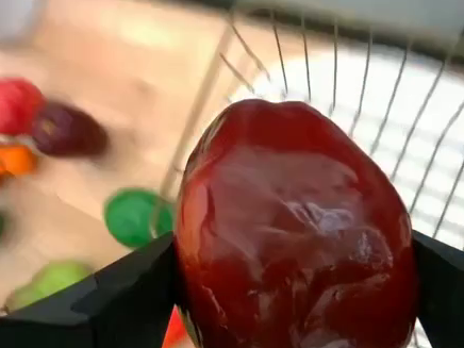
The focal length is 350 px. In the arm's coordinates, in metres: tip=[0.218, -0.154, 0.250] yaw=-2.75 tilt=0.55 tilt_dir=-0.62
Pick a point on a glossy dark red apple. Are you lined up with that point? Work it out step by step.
Glossy dark red apple: pixel (295, 236)
Going straight down, the gripper lands at: (287, 243)
Error right in the image ~ 0.009 m
Error up in the image ~ 0.004 m
Image right, in the arm's axes = (cos(yaw), sin(yaw)) = (cos(-2.75), sin(-2.75)) = (-0.924, -0.382)
Image up, in the arm's axes = (-sin(yaw), cos(yaw)) = (0.382, -0.924)
Move = error right * image right + error up * image up = 0.009 * (-0.924, -0.382) + 0.004 * (0.382, -0.924) = (-0.007, -0.007) m
New position = tip + move = (0.218, -0.154) + (-0.007, -0.007) = (0.211, -0.161) m
Length of the move = sqrt((-0.007)**2 + (-0.007)**2) = 0.010 m
Lined up (within 0.02 m)? 0.010 < 0.02, so yes
